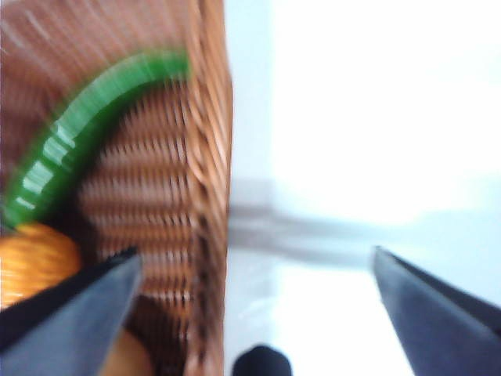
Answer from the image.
If your eyes travel up the frame, which of the corn located at 31,262 or the green cucumber located at 79,133 is the final one they meet? -> the green cucumber
In a Cartesian frame with y pointing up over the image, would subtracting the y of the green cucumber located at 79,133 from the y of the corn located at 31,262 give a positive or negative number? -> negative
Counting pixel columns from the left edge, does the corn located at 31,262 come after the middle column? -> no
In an upside-down mirrored copy of this picture, flipped only top to bottom, which half holds the corn located at 31,262: left or right? -> left
